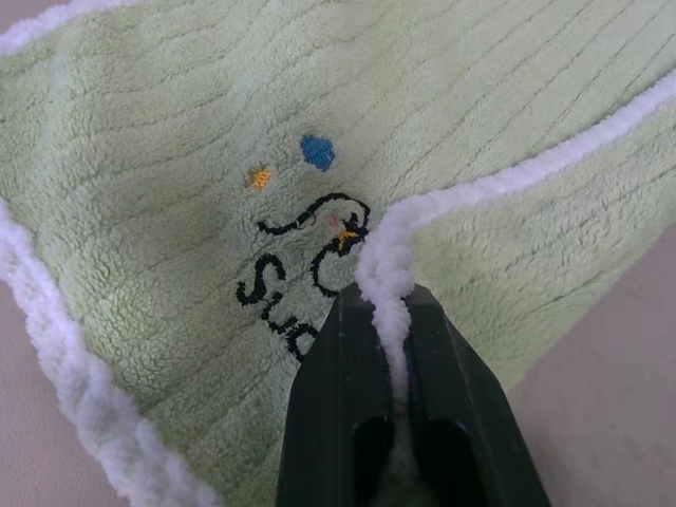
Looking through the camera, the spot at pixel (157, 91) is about 10.6 cm away.
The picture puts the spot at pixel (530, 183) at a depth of 11.3 cm.
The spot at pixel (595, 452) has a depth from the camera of 11.7 cm.
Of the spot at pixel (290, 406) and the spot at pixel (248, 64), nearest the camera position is the spot at pixel (290, 406).
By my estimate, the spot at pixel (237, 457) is 7.8 cm from the camera.
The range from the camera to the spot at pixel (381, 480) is 6.3 cm.
